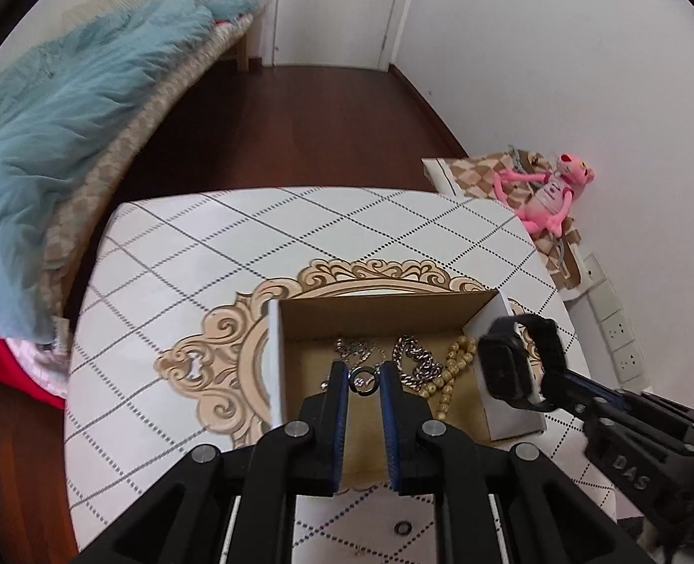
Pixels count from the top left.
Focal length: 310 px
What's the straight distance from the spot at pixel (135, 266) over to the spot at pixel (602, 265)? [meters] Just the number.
0.934

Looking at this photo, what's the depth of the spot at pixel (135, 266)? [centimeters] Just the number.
26.8

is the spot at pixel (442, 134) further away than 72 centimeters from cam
Yes.

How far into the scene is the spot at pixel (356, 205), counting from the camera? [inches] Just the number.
13.9

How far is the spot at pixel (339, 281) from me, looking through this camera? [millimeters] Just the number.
292

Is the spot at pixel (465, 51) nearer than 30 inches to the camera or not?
No.

